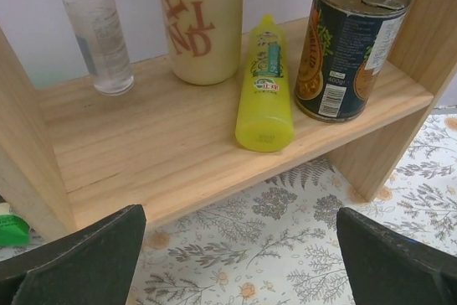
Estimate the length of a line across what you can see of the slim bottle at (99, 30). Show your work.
Actual size ~ 3.8 cm
Edges: (76, 37), (120, 24)
Size in pixels = sqrt((120 - 76)**2 + (37 - 24)**2) = 46 px
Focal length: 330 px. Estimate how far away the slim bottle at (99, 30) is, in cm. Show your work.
Distance from the camera = focal length * actual size / size in pixels = 330 * 3.8 / 46 = 27.3 cm
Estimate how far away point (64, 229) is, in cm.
20.5
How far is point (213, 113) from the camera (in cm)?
31.9
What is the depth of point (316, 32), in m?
0.27
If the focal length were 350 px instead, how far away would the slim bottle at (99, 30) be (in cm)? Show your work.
Distance from the camera = focal length * actual size / size in pixels = 350 * 3.8 / 46 = 28.9 cm
